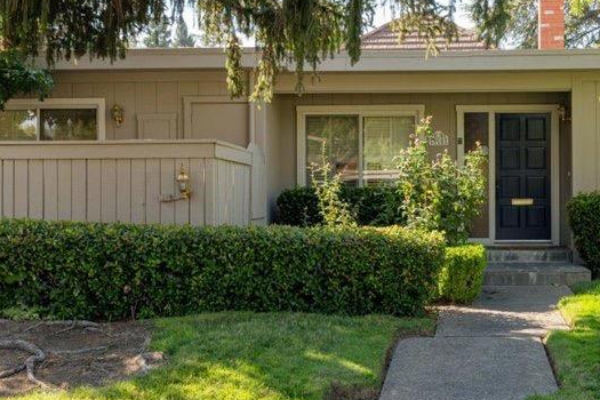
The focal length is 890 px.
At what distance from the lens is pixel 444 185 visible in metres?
10.8

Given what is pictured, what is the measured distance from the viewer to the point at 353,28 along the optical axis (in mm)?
8805

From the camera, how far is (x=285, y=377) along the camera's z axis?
21.6 ft

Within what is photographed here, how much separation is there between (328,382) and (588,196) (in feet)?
23.3

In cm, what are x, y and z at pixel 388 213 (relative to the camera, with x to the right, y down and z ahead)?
(129, 19, 1294)

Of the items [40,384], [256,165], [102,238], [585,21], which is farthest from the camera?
[585,21]

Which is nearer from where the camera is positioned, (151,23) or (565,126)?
(151,23)

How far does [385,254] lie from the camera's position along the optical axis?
8.91m

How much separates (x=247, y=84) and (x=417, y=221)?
4.27 m

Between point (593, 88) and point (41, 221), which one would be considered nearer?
point (41, 221)

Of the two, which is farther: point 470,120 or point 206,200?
point 470,120

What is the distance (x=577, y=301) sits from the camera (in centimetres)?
969

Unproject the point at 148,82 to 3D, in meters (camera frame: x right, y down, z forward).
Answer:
(-2.31, -1.81, 14.35)

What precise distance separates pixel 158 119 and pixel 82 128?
4.33 ft

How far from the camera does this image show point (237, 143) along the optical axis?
1410 centimetres

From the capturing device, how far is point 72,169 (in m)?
10.8

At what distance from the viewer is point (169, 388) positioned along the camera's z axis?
6465 mm

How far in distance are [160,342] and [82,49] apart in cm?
453

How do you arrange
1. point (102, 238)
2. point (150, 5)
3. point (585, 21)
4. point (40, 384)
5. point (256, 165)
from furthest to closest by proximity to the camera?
1. point (585, 21)
2. point (256, 165)
3. point (150, 5)
4. point (102, 238)
5. point (40, 384)

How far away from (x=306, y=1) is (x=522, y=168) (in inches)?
241

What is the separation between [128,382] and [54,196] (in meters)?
4.65

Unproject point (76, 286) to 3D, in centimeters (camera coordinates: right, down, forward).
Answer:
(-218, 86, 917)

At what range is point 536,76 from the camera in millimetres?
13207
